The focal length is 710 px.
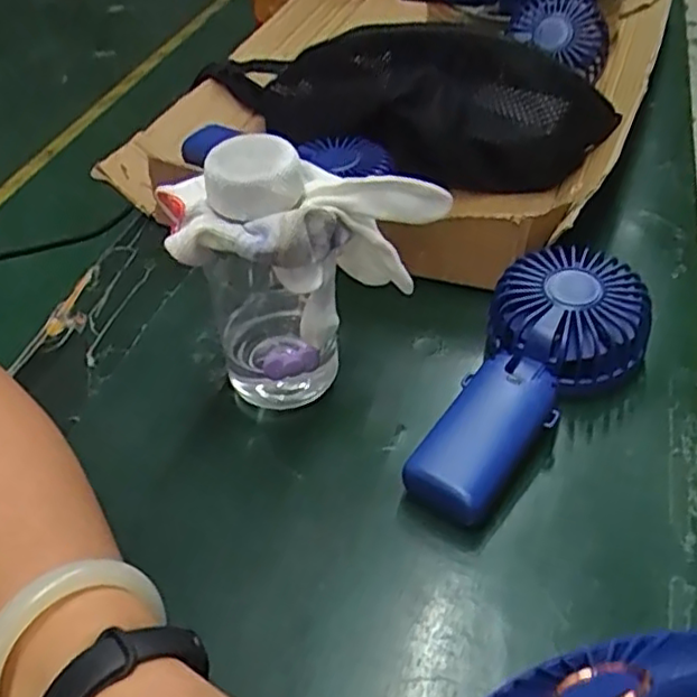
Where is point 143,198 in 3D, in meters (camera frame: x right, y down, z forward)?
(-0.149, -0.109, 0.521)

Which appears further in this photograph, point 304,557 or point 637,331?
point 637,331

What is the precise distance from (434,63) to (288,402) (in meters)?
0.283

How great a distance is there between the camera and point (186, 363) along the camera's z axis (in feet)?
1.424

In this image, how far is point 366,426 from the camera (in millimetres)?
399

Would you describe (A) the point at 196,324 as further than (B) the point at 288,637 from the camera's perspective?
Yes

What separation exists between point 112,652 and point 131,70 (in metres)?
1.971

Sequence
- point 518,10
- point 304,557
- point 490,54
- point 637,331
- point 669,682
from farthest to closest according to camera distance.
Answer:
point 518,10 > point 490,54 > point 637,331 > point 304,557 > point 669,682

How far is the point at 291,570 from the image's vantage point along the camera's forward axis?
1.090 feet

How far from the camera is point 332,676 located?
0.300 m

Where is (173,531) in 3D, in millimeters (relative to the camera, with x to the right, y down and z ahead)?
(-88, 92, 357)

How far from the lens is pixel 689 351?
40.9 centimetres

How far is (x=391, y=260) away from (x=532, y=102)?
0.234m

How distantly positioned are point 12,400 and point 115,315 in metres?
0.121

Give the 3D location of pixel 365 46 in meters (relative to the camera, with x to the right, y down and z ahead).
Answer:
(0.013, -0.224, 0.530)

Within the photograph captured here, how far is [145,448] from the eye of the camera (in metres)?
0.398

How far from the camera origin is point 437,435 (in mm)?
358

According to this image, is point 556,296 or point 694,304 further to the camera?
point 694,304

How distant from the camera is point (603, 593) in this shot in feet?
1.043

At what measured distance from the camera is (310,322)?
347 mm

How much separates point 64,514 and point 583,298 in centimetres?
27.8

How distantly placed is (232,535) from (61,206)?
1.756 m

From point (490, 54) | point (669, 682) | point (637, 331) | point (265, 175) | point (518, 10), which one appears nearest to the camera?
point (669, 682)
